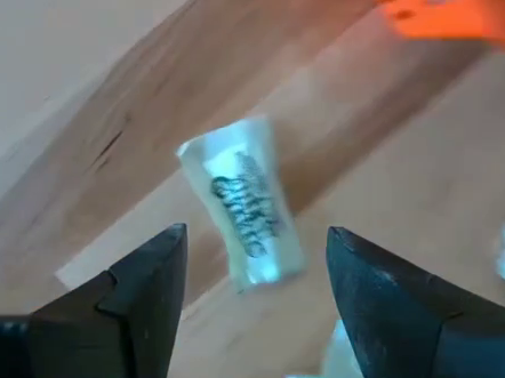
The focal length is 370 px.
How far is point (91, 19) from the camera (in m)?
0.13
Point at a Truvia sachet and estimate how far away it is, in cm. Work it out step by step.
Location: (227, 157)
Edges: (219, 129), (276, 281)
Apparent size = √((276 - 219)² + (281 - 129)²) = 162 px
True size ≈ 6.4 cm
Distance = focal length × true size / apparent size = 370 × 6.4 / 162 = 14.6 cm
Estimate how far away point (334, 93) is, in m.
0.14
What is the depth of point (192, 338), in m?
0.15
